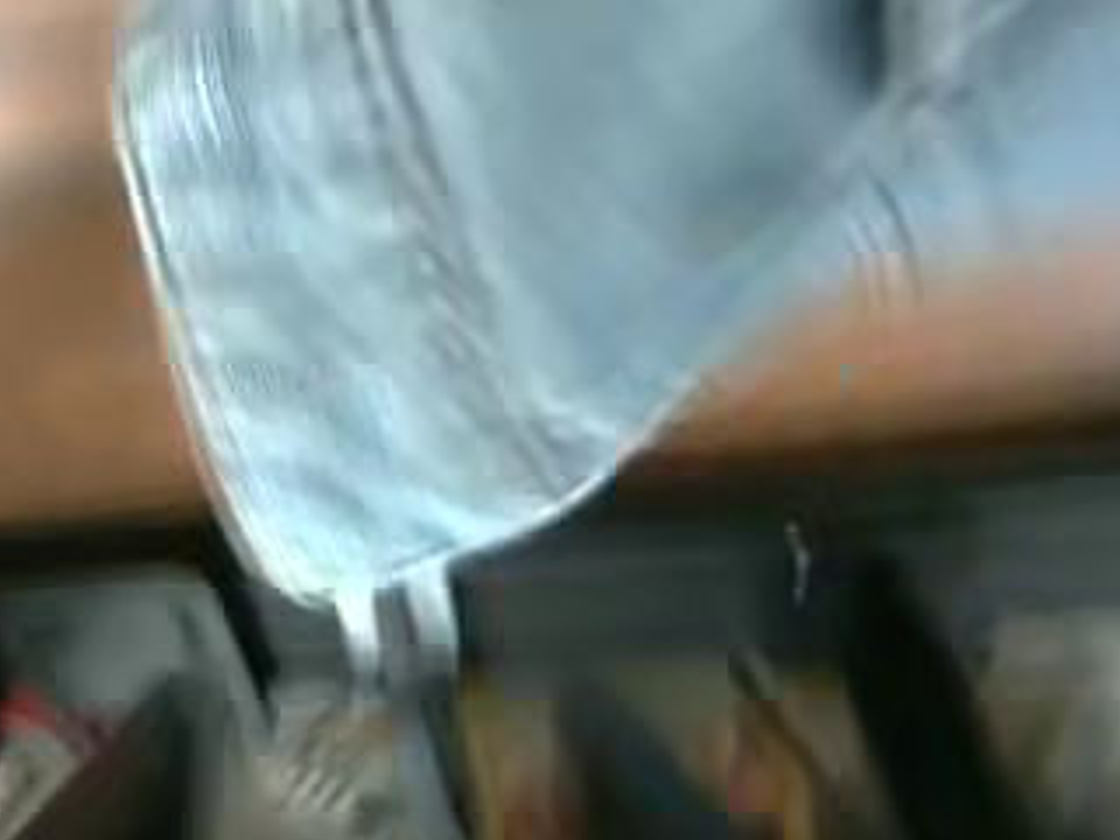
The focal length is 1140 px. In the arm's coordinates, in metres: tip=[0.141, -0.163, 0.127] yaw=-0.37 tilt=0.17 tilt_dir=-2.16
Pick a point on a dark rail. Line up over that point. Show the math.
Dark rail: pixel (1023, 551)
Going straight down, the gripper lands at: (416, 137)
Error right in the image ≈ 0.140 m
Error up in the image ≈ -0.108 m
Image right, in the arm's axes = (cos(yaw), sin(yaw)) = (cos(-0.37), sin(-0.37)) = (0.932, -0.362)
Image up, in the arm's axes = (-sin(yaw), cos(yaw)) = (0.362, 0.932)
Move = error right × image right + error up × image up = 0.140 × (0.932, -0.362) + (-0.108) × (0.362, 0.932) = (0.091, -0.151) m
New position = tip + move = (0.141, -0.163) + (0.091, -0.151) = (0.232, -0.314) m
Distance to move = √(0.091² + (-0.151)²) = 0.176 m
Lined up before moving (within 0.02 m)? 0.176 ≥ 0.02, so no
